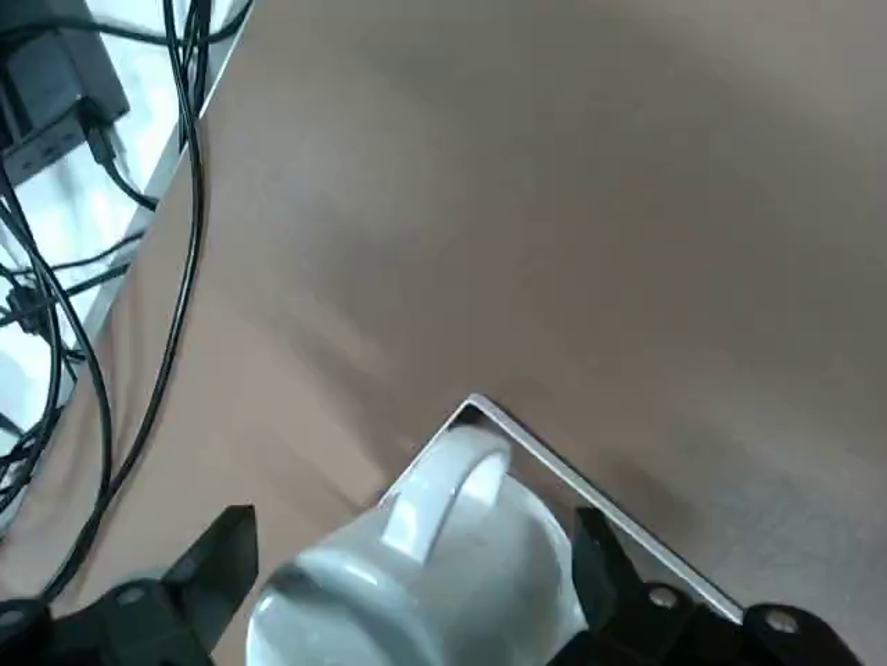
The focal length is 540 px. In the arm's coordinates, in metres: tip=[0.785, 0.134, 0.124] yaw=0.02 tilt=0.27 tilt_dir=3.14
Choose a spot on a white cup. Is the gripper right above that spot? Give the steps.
White cup: pixel (442, 604)
Where the gripper would land: (417, 515)
Error right in the image ~ 0.013 m
Error up in the image ~ -0.015 m
Image right, in the arm's axes = (cos(yaw), sin(yaw)) = (cos(0.02), sin(0.02)) = (1.000, 0.020)
Image up, in the arm's axes = (-sin(yaw), cos(yaw)) = (-0.020, 1.000)
Move = error right * image right + error up * image up = 0.013 * (1.000, 0.020) + (-0.015) * (-0.020, 1.000) = (0.013, -0.015) m
Target = tip + move = (0.785, 0.134) + (0.013, -0.015) = (0.798, 0.119) m
Length of the move = sqrt(0.013**2 + (-0.015)**2) = 0.01985 m
Lined up (within 0.02 m)? 0.01985 < 0.02, so yes
